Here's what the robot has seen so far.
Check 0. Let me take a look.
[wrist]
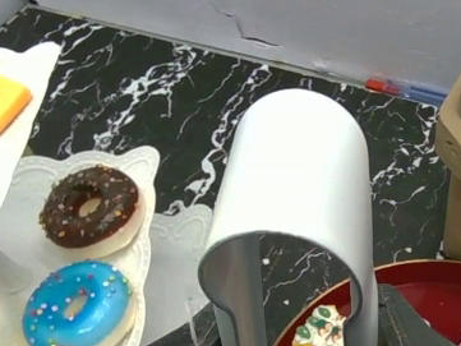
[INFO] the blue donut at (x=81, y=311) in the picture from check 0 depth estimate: 34.6 cm
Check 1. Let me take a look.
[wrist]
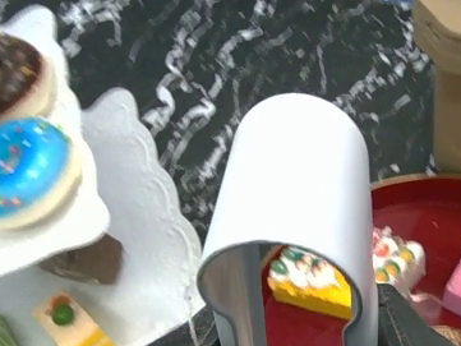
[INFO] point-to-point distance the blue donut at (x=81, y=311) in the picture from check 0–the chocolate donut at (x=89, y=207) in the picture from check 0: 7.8 cm
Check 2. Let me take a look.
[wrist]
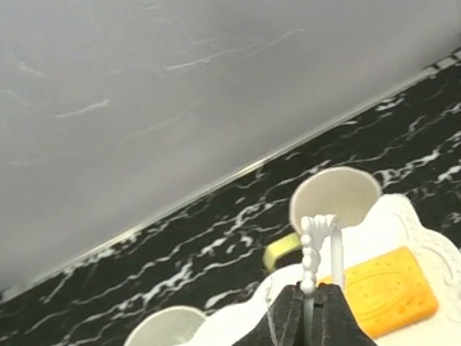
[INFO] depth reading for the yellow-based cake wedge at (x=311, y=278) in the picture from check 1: 37.5 cm
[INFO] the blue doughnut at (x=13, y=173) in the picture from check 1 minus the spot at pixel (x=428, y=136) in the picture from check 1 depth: -13.8 cm
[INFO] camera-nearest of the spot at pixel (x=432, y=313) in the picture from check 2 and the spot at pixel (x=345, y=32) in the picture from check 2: the spot at pixel (x=432, y=313) in the picture from check 2
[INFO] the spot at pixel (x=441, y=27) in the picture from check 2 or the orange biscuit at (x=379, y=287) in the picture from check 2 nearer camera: the orange biscuit at (x=379, y=287) in the picture from check 2
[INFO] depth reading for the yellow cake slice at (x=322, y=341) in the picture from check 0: 42.2 cm
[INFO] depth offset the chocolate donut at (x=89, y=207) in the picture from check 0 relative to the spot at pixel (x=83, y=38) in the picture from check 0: -41.1 cm
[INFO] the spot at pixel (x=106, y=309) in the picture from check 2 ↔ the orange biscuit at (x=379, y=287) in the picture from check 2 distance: 46.1 cm
